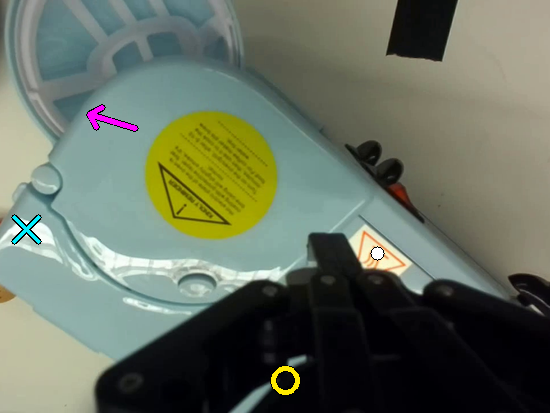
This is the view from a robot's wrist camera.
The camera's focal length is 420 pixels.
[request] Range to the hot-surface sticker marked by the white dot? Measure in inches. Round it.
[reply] Maybe 9 inches.
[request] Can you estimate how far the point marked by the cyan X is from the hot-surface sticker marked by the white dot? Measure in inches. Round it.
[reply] The distance is about 7 inches.
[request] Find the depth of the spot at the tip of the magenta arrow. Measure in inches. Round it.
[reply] The depth is 8 inches.
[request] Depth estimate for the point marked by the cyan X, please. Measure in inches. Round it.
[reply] 9 inches or so.
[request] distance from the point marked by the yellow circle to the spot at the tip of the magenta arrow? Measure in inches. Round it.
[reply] About 6 inches apart.
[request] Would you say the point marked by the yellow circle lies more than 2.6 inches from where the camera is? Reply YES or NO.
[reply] YES
